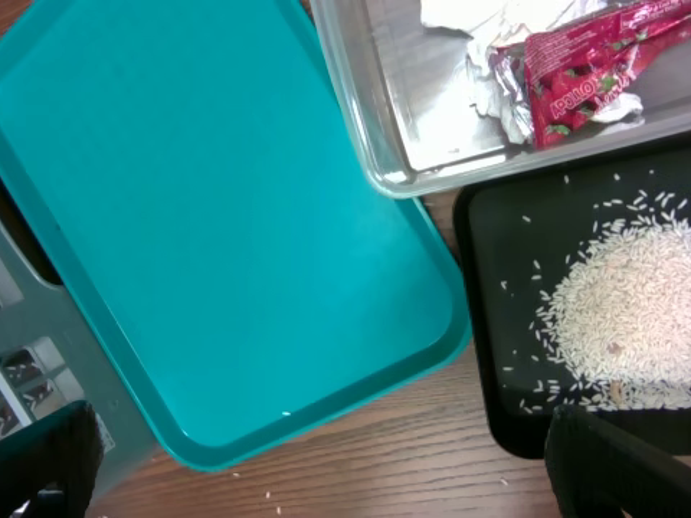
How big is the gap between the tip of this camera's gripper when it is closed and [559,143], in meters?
0.228

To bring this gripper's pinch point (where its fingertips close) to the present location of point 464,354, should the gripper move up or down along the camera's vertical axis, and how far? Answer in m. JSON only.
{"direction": "down", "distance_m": 0.035}

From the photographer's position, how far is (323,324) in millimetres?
365

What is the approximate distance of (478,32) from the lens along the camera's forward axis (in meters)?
0.284

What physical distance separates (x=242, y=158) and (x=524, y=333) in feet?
0.794

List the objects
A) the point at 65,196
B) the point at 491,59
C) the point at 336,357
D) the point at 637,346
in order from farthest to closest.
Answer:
the point at 65,196
the point at 336,357
the point at 637,346
the point at 491,59

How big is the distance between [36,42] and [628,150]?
45.9 cm

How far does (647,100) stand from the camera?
0.939 ft

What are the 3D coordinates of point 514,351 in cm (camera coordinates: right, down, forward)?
(11.8, 6.5, 33.3)

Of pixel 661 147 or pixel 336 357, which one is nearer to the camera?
pixel 661 147

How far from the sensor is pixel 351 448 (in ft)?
1.241

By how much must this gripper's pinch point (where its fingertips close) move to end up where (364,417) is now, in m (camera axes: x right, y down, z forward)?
(0.020, 0.091, 0.276)

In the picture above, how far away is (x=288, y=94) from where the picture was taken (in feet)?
1.114

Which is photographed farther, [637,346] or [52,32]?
[52,32]

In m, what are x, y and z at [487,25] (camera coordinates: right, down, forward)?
(0.084, -0.139, 0.280)

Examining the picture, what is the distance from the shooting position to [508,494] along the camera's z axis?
1.158 feet

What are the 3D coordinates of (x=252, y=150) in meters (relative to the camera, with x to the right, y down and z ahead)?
(-0.071, -0.083, 0.354)

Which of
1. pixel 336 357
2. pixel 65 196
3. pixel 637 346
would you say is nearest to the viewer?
pixel 637 346

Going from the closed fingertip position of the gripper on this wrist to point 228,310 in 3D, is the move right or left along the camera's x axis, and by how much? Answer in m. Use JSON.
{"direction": "left", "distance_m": 0.092}

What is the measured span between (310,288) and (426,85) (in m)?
0.168

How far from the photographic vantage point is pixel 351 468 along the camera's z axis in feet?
1.252

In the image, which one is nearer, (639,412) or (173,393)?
(639,412)

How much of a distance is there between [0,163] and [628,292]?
510 mm

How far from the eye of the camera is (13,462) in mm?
67

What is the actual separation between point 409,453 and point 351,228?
0.596ft

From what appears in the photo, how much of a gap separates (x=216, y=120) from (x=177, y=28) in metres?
0.077

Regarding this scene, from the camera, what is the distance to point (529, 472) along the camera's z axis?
1.135ft
